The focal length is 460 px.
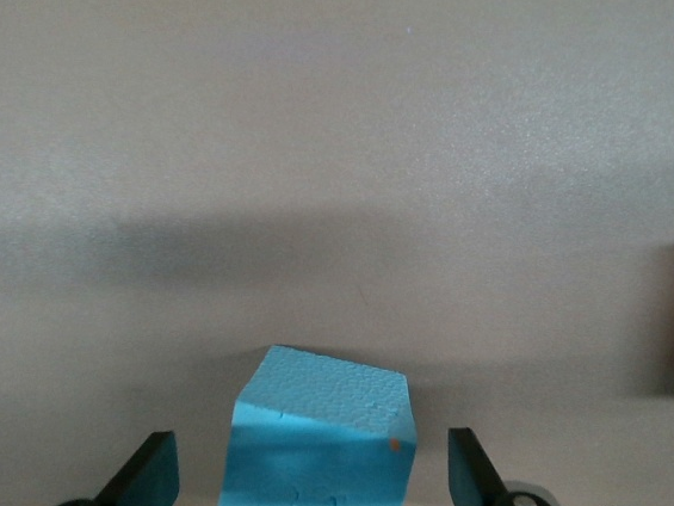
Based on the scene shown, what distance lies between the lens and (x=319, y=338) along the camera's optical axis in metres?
0.199

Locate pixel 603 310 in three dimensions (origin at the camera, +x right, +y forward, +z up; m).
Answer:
(0.111, 0.189, -0.024)

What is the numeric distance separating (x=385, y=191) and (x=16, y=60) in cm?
16.3

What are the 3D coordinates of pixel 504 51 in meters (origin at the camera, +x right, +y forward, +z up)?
(0.066, 0.182, 0.079)

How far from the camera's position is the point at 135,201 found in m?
0.198

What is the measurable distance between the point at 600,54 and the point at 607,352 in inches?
4.76

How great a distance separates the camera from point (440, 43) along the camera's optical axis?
0.601 ft

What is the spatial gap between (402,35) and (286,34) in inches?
1.81

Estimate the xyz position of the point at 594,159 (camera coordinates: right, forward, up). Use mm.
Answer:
(103, 184, 38)

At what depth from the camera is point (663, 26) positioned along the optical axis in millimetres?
177

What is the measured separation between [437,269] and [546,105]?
0.078m

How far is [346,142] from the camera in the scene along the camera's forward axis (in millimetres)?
189

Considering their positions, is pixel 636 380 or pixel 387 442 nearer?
pixel 387 442

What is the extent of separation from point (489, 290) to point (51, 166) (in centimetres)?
19.3

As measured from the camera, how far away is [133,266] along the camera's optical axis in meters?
0.201

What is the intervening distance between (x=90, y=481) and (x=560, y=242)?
0.236 meters

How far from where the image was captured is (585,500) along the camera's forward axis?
19.8cm

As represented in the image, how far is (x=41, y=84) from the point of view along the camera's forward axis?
0.641 feet

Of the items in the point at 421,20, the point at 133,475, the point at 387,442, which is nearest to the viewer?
the point at 133,475

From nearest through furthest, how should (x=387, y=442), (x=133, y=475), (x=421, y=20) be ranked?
(x=133, y=475)
(x=387, y=442)
(x=421, y=20)

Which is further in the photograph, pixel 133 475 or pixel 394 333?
pixel 394 333

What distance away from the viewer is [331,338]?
19.8cm
